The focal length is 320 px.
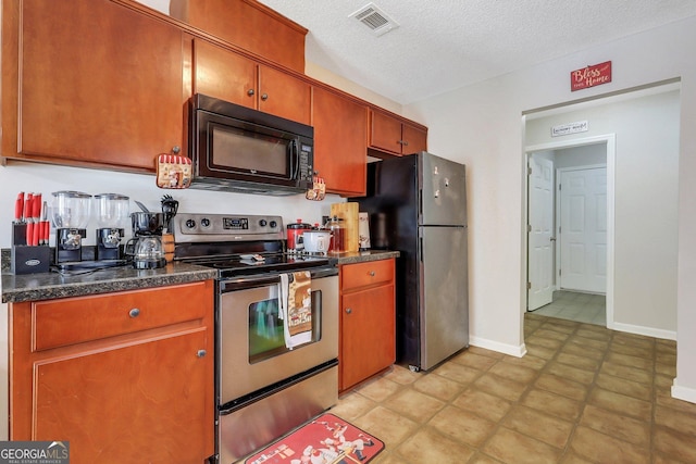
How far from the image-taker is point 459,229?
113 inches

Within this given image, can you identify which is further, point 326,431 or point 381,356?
point 381,356

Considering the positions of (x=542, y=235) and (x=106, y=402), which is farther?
(x=542, y=235)

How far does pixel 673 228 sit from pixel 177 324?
4.50 m

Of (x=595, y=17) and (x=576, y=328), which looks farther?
(x=576, y=328)

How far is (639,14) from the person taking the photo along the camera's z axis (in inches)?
80.6

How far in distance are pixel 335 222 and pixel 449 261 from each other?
106cm

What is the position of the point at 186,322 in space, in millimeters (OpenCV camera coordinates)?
(-697, 390, 1367)

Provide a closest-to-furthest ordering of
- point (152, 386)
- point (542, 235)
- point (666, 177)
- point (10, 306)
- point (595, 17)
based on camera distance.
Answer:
point (10, 306)
point (152, 386)
point (595, 17)
point (666, 177)
point (542, 235)

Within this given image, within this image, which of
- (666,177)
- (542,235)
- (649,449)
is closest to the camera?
(649,449)

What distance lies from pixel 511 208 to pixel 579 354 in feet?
4.68

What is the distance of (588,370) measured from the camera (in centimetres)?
250

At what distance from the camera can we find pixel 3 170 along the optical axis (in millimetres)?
1435

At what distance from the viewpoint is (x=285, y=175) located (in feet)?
6.64

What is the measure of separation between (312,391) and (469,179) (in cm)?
236

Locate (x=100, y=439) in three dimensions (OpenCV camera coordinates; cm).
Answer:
(-90, 76, 115)

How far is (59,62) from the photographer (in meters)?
1.32

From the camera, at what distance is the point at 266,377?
5.32ft

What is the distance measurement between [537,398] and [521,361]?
2.04ft

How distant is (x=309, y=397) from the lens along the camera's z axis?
1826 millimetres

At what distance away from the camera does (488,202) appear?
9.75ft

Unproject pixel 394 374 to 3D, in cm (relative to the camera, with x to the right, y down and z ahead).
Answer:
(36, 110, 246)

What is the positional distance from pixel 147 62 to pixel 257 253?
4.05 feet
